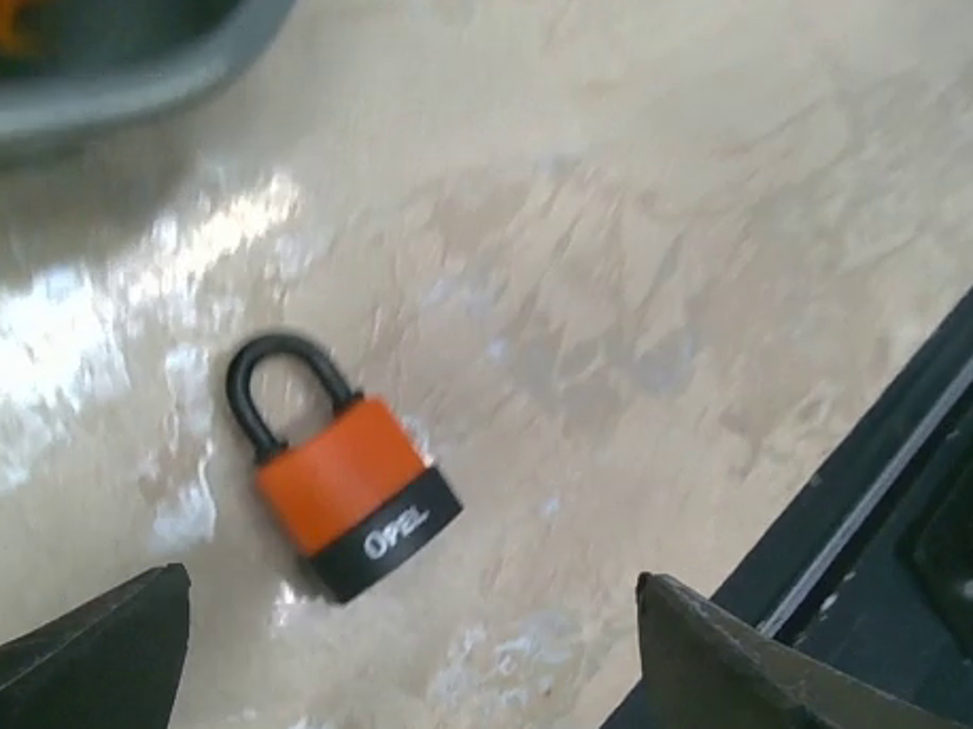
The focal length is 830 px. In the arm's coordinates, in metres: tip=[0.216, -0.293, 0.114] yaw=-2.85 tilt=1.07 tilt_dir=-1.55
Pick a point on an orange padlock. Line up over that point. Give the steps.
Orange padlock: at (353, 494)
Going straight down, the gripper lands at: (273, 593)
Offset right in the image ~ 0.015 m
Offset up in the image ~ 0.026 m
Image right, in the arm's axes = (cos(yaw), sin(yaw)) = (cos(-2.85), sin(-2.85)) = (-0.958, -0.287)
Image up, in the arm's axes = (-sin(yaw), cos(yaw)) = (0.287, -0.958)
Move = offset right * image right + offset up * image up = 0.015 * (-0.958, -0.287) + 0.026 * (0.287, -0.958) = (-0.007, -0.029) m
New position = tip + move = (0.216, -0.293) + (-0.007, -0.029) = (0.209, -0.322) m
Distance to move = sqrt((-0.007)**2 + (-0.029)**2) = 0.030 m
Lined up already (within 0.02 m)? 0.030 >= 0.02, so no
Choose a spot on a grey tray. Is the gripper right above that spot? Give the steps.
Grey tray: at (183, 13)
Going straight down, the gripper lands at: (273, 593)
Offset right in the image ~ -0.036 m
Offset up in the image ~ 0.151 m
Image right, in the arm's axes = (cos(yaw), sin(yaw)) = (cos(-2.85), sin(-2.85)) = (-0.958, -0.287)
Image up, in the arm's axes = (-sin(yaw), cos(yaw)) = (0.287, -0.958)
Move = offset right * image right + offset up * image up = -0.036 * (-0.958, -0.287) + 0.151 * (0.287, -0.958) = (0.078, -0.134) m
New position = tip + move = (0.216, -0.293) + (0.078, -0.134) = (0.294, -0.427) m
Distance to move = sqrt(0.078**2 + (-0.134)**2) = 0.155 m
Lined up (within 0.02 m)? 0.155 >= 0.02, so no
